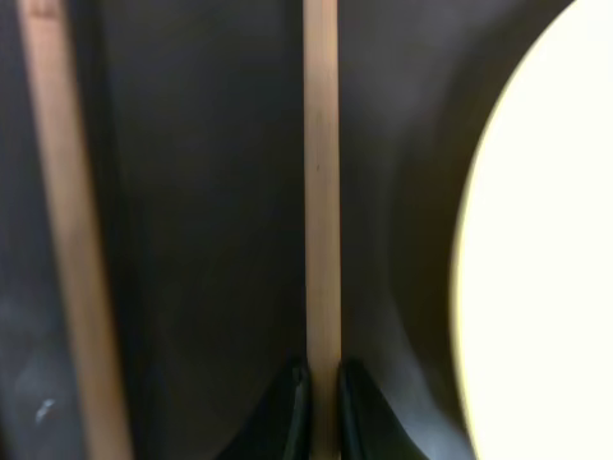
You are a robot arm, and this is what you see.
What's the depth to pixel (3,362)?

approximately 9.3 centimetres

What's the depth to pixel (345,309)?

approximately 9.7 centimetres

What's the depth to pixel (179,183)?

approximately 9.8 centimetres

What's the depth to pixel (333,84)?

approximately 10.2 centimetres

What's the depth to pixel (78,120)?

approximately 9.5 centimetres

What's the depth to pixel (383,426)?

approximately 6.2 centimetres

